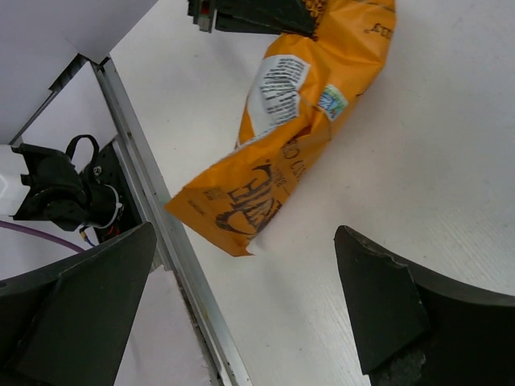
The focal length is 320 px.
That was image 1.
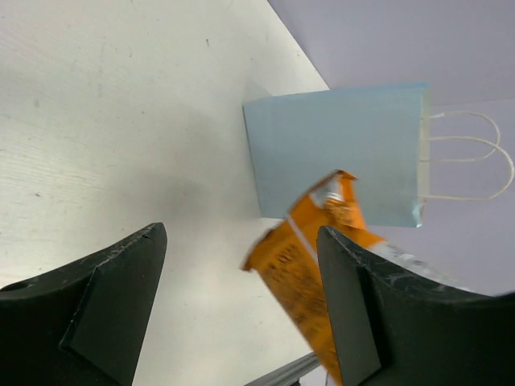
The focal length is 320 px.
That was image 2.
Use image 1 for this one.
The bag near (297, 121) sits 115 mm from the gripper's fingertips.
